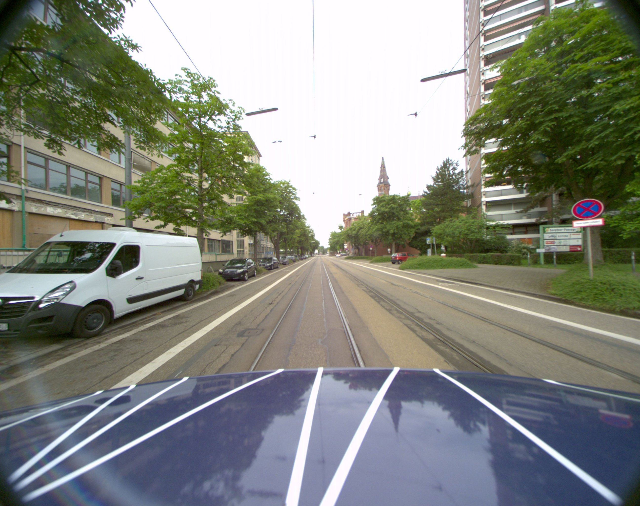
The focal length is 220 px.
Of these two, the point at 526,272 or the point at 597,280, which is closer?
the point at 597,280

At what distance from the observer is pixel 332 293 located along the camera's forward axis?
9.63 meters

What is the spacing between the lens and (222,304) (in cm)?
820

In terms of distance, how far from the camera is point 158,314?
23.4 feet

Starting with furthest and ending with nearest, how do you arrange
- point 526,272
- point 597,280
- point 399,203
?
point 399,203, point 526,272, point 597,280

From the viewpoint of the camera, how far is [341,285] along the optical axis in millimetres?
11771

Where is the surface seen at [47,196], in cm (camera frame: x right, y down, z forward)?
(-1901, -408, 1561)

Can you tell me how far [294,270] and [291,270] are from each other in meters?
0.38

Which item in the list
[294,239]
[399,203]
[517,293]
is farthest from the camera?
[294,239]

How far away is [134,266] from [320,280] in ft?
31.6

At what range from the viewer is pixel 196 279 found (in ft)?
29.0

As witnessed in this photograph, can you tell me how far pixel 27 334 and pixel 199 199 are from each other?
8.32 meters

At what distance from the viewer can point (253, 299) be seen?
28.3 ft

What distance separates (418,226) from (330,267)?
17.1 metres

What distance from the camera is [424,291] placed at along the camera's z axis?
373 inches

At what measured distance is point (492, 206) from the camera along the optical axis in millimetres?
27031

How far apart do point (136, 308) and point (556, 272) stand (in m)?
20.6

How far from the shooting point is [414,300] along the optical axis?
7640 mm

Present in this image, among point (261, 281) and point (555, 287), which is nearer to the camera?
point (555, 287)

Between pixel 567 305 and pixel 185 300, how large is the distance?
41.0ft

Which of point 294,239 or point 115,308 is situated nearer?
point 115,308

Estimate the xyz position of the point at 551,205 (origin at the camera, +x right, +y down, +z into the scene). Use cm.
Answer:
(2001, -430, 1951)

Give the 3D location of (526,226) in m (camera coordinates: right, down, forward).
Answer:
(23.39, -3.29, 25.63)
